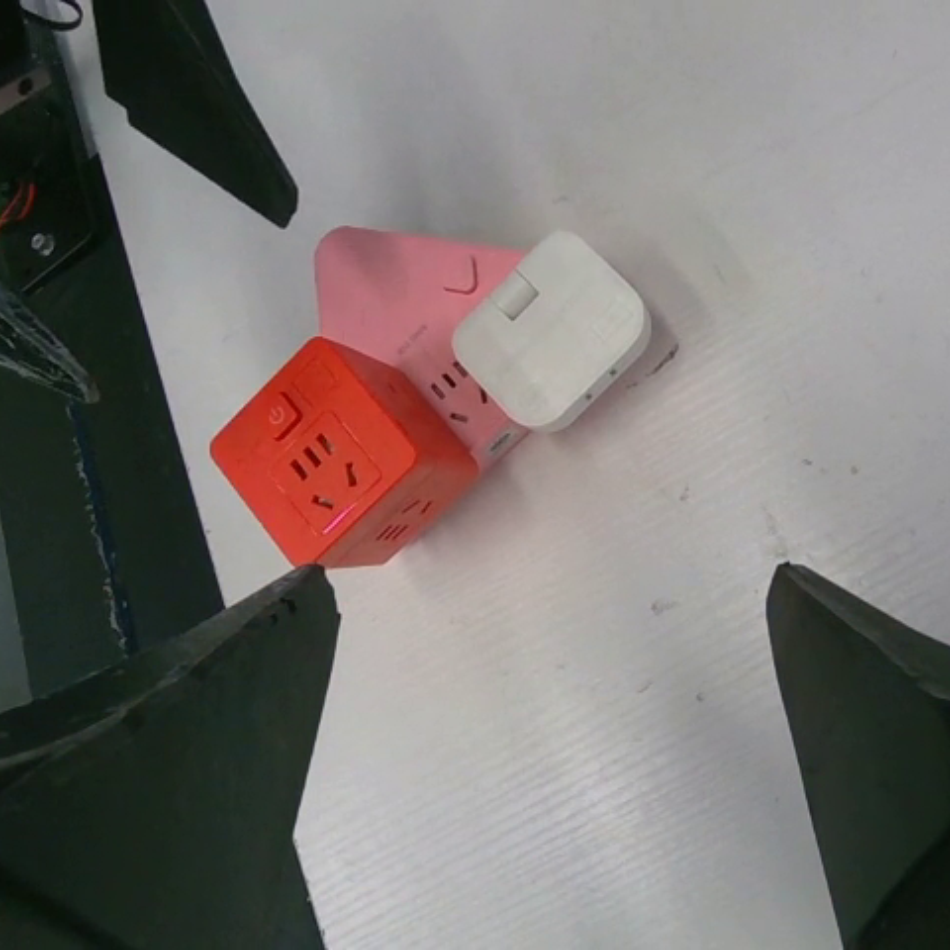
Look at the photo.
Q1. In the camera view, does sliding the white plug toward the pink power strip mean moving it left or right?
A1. left

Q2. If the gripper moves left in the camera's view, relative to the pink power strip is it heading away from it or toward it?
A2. toward it

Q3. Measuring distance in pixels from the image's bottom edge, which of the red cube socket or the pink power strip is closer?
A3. the red cube socket

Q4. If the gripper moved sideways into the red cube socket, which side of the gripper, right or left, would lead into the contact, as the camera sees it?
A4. left

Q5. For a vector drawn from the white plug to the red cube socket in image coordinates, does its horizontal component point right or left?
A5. left

